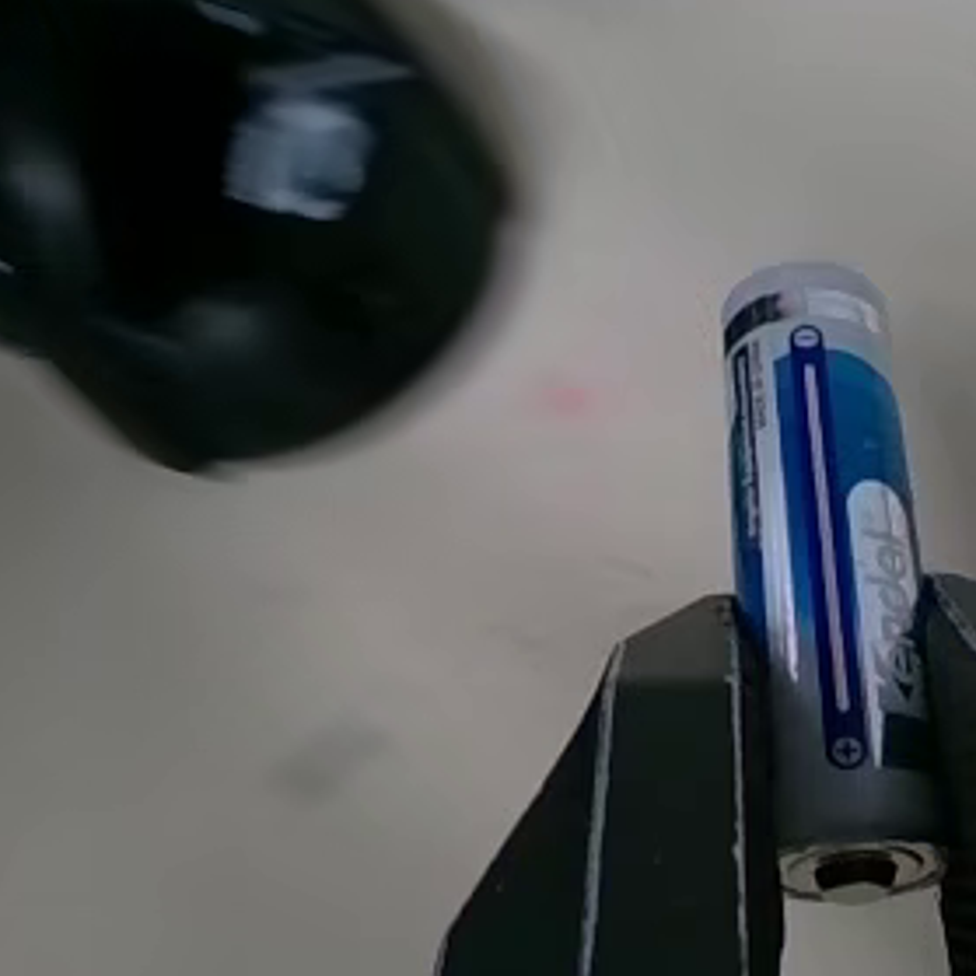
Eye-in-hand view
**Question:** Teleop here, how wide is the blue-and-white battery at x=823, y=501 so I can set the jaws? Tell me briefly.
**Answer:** 1.3cm or so.

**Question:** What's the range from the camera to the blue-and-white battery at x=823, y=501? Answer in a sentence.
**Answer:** The blue-and-white battery at x=823, y=501 sits about 9.9cm away.

